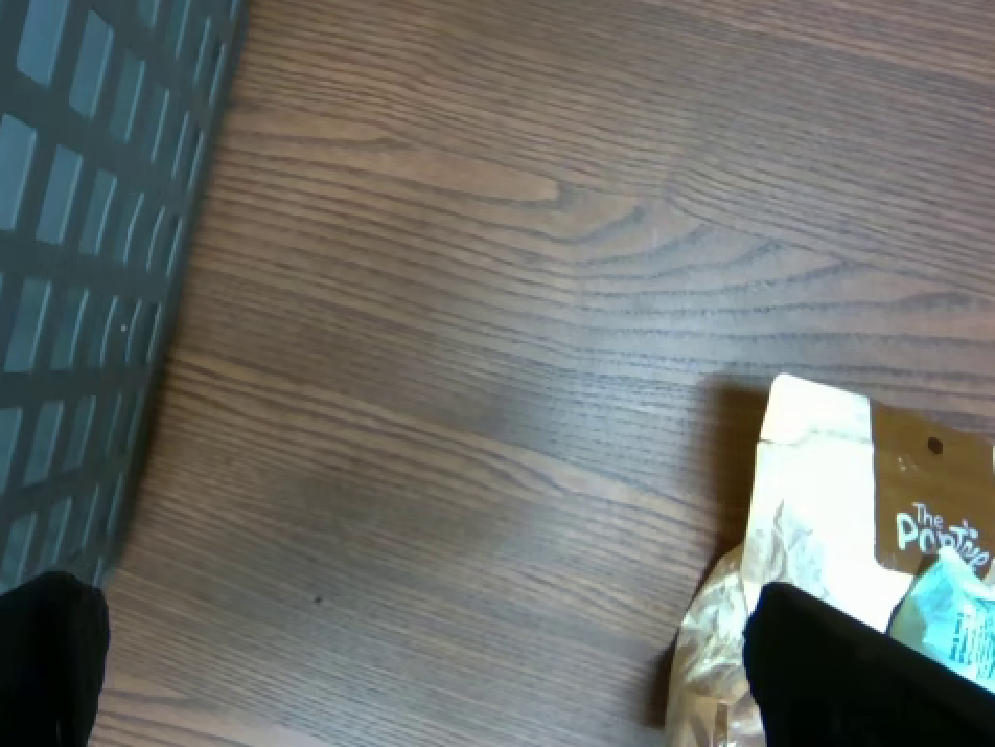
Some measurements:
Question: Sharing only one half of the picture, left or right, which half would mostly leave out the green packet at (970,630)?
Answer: left

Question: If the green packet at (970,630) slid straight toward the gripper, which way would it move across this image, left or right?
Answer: left

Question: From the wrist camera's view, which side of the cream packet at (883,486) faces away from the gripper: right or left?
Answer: right

